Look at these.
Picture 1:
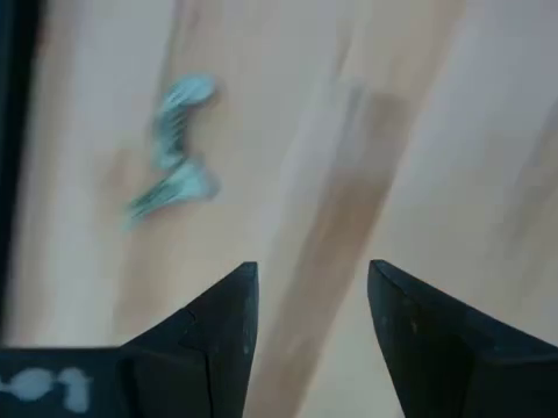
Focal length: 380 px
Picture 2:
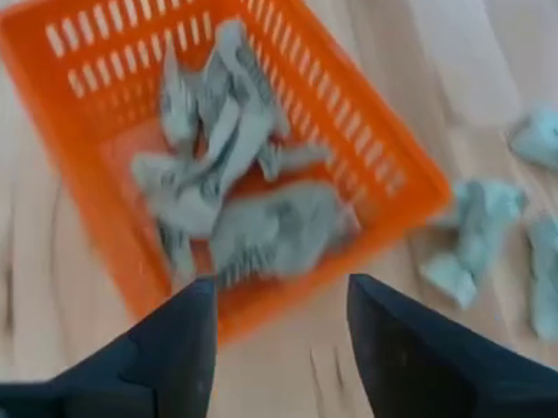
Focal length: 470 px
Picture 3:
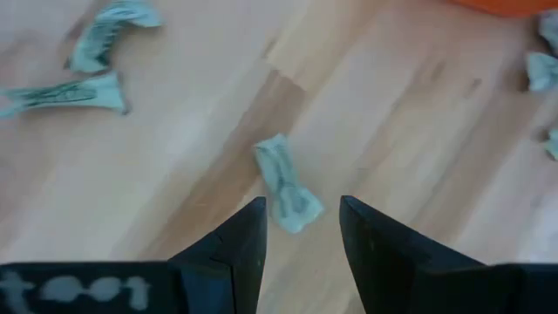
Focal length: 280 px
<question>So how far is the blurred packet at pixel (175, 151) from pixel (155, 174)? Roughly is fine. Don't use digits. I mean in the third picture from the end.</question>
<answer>Twenty-two millimetres.</answer>
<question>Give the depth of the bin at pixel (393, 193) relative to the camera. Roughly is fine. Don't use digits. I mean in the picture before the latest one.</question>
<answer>One hundred eighty-four millimetres.</answer>
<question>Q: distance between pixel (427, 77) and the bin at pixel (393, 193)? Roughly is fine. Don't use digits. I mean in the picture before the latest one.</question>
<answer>One hundred one millimetres.</answer>
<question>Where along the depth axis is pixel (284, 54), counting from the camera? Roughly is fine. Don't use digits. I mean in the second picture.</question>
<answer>Two hundred five millimetres.</answer>
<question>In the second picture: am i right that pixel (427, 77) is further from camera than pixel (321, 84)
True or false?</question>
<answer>True.</answer>
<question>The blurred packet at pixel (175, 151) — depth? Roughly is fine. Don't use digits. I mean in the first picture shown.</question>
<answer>One hundred ninety-nine millimetres.</answer>
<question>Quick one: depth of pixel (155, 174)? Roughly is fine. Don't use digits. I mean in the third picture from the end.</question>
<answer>Two hundred ten millimetres.</answer>
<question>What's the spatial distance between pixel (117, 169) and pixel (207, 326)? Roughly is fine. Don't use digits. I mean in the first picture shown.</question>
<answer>One hundred eighty millimetres.</answer>
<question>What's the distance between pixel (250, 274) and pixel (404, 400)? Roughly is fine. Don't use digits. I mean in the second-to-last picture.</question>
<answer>One hundred fourteen millimetres.</answer>
